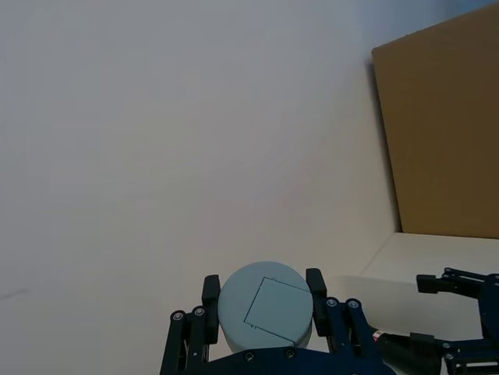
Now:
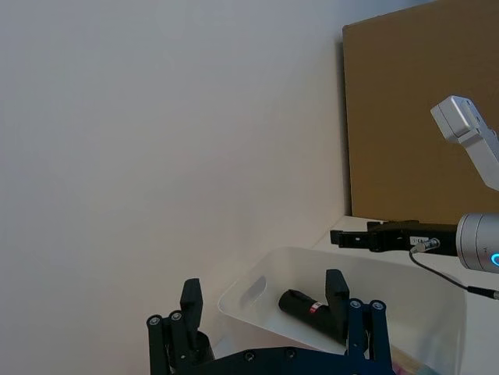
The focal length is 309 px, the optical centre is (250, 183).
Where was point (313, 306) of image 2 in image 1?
[374, 335]
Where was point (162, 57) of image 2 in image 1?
[209, 117]
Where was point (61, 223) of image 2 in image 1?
[140, 278]
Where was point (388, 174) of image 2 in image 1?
[437, 188]
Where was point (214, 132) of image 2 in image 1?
[260, 174]
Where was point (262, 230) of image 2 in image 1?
[313, 259]
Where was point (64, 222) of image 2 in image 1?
[142, 277]
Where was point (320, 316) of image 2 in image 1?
[382, 344]
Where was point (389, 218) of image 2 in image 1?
[443, 232]
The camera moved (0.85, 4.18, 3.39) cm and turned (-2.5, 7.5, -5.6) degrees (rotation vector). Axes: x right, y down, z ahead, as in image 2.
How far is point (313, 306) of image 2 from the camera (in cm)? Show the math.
Match in image 1: (374, 335)
Lens distortion: small
With the camera's turn undone = (374, 335) rotated by (2.5, -7.5, 5.6) degrees = (314, 322)
Disparity in y = 322 - 306 = 16 px
Pixels from centre = 322 - 183 = 139 px
Depth = (focal length * move down - pixels from centre * move ahead) / disparity = (309 * 4.18 - 139 * 3.39) / 16 = (1291.62 - 471.21) / 16 = 820.41 / 16 = 51.3 cm
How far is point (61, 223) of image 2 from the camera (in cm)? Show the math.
Match in image 1: (140, 278)
Lens distortion: small
With the camera's turn undone = (140, 278) rotated by (2.5, -7.5, 5.6) degrees = (85, 255)
Disparity in y = 255 - 223 = 32 px
Pixels from centre = 255 - 183 = 72 px
Depth = (focal length * move down - pixels from centre * move ahead) / disparity = (309 * 4.18 - 72 * 3.39) / 32 = (1291.62 - 244.08) / 32 = 1047.54 / 32 = 32.7 cm
